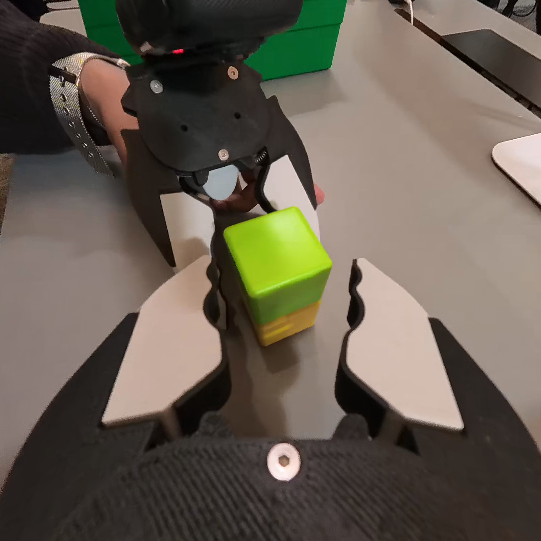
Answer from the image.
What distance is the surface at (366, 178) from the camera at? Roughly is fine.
Approximately 0.27 metres.
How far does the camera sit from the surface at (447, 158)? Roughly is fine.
Approximately 0.28 metres.
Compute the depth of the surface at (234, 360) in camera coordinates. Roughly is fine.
Approximately 0.18 metres.
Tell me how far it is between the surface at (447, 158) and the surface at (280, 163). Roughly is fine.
Approximately 0.22 metres.
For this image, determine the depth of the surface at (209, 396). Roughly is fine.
Approximately 0.07 metres.
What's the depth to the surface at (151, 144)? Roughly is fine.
Approximately 0.14 metres.
